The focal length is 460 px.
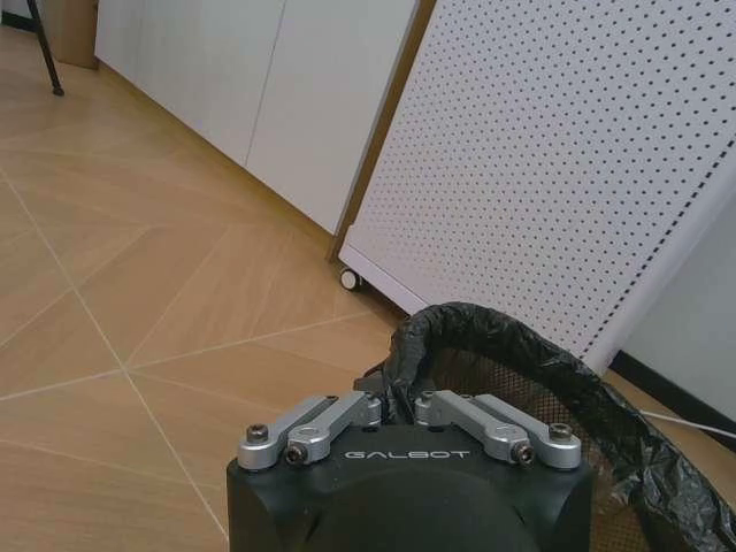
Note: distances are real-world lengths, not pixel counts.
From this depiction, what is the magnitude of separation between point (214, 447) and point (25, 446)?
0.630 feet

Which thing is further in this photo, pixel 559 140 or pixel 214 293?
pixel 214 293

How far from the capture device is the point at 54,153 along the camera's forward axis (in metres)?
1.111

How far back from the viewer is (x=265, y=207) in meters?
1.278

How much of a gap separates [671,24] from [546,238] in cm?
31.8

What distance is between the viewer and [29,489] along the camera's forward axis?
441mm

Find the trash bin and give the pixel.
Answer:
[518, 346]

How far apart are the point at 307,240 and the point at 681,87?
2.744ft

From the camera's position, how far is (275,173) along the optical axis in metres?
1.183

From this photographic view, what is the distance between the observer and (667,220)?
61.2cm

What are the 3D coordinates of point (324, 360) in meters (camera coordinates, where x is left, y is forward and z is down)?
(0.078, 0.782, 0.133)

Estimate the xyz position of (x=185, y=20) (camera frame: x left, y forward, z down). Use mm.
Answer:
(561, 1366, -801)

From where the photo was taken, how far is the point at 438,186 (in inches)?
33.08

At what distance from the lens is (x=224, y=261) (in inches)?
37.60

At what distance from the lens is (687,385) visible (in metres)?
1.058

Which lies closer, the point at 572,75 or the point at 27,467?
the point at 27,467

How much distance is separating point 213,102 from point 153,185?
1.134ft

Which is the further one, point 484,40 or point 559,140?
point 484,40
